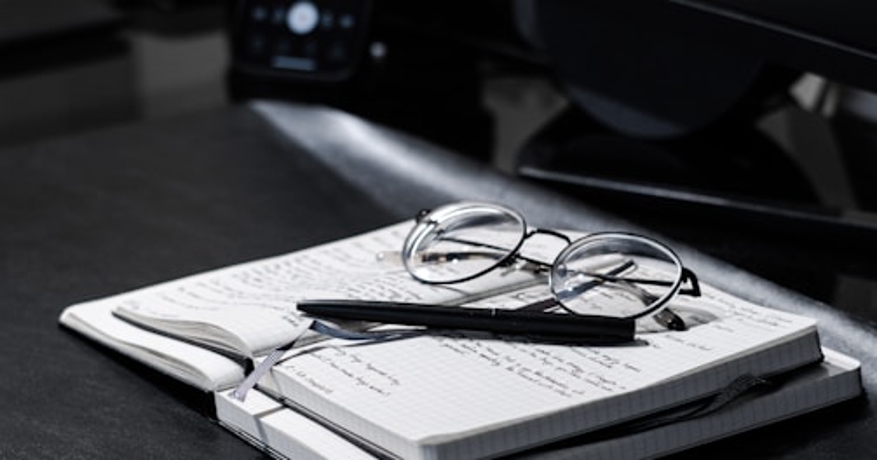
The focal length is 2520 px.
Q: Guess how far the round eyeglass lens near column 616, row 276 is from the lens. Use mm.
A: 1059
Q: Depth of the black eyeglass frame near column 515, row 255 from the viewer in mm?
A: 1085
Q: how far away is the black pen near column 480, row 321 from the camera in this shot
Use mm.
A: 1015
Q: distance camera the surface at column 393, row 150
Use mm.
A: 1353
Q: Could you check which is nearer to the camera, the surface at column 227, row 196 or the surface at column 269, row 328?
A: surface at column 269, row 328
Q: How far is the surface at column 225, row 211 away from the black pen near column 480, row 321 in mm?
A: 298
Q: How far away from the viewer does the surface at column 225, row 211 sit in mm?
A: 1281
